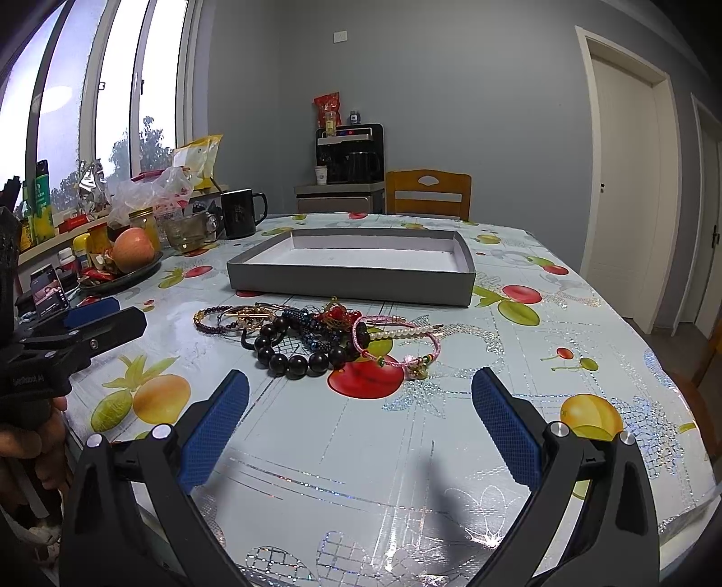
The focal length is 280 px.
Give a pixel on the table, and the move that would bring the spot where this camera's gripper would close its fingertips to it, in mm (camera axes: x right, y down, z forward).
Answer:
(519, 370), offset (121, 20, 49)

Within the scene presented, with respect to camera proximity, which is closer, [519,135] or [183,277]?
[183,277]

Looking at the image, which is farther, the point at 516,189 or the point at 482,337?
the point at 516,189

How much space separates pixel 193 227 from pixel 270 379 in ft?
1.750

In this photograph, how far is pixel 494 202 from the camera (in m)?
1.352

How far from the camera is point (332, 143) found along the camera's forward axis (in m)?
1.349

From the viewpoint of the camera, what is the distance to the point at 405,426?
0.479 ft

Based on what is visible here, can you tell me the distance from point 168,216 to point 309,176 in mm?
1155

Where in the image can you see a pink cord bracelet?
[402,343]

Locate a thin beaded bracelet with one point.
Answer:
(212, 319)

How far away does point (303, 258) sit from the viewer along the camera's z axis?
0.435 m

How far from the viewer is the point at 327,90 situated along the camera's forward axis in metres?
1.332

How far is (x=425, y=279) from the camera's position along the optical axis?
26.7 cm

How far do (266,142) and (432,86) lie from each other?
1030 millimetres

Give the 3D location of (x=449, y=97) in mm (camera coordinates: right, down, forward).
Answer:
(500, -1081, 1169)

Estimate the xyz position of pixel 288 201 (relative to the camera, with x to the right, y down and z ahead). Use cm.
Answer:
(-45.7, -62.8, 172.3)

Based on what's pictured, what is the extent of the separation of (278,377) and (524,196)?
159.2 cm

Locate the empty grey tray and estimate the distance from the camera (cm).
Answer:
(352, 282), 28.8 cm

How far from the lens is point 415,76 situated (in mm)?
1163

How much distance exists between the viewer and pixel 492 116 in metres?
1.141

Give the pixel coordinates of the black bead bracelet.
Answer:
(293, 359)

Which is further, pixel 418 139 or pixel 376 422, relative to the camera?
pixel 418 139
